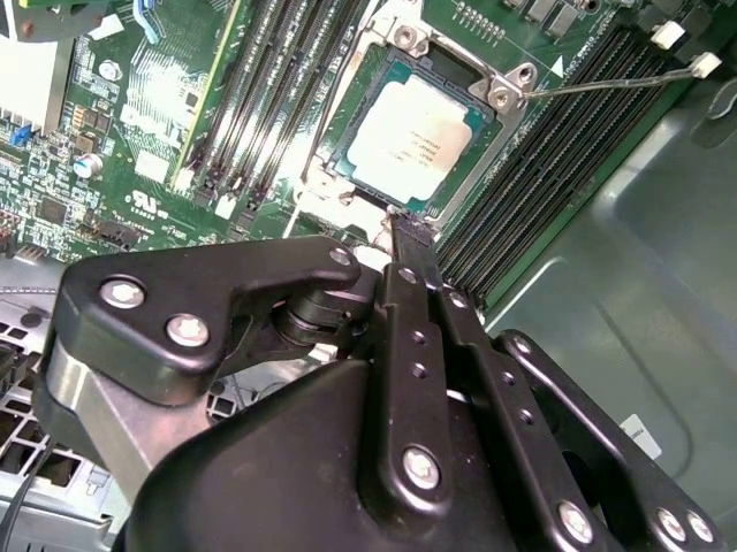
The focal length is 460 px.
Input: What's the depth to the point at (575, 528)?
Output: ~65 millimetres
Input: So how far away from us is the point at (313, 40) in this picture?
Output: ~177 millimetres
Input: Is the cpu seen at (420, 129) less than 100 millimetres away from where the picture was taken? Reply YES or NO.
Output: NO
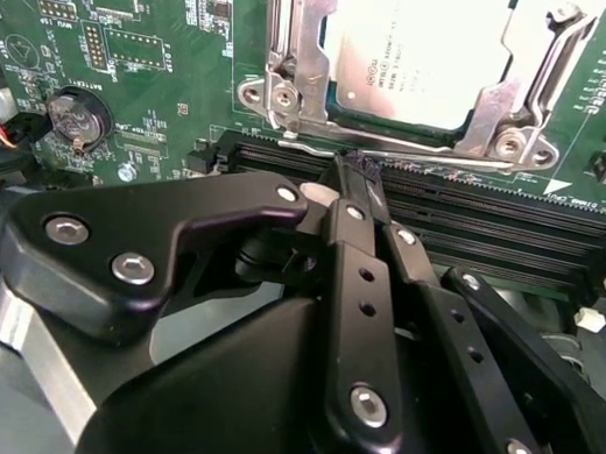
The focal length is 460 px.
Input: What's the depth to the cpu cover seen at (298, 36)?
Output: ~126 millimetres
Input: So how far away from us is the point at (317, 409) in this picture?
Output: ~65 millimetres
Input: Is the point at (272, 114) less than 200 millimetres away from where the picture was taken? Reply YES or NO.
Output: YES
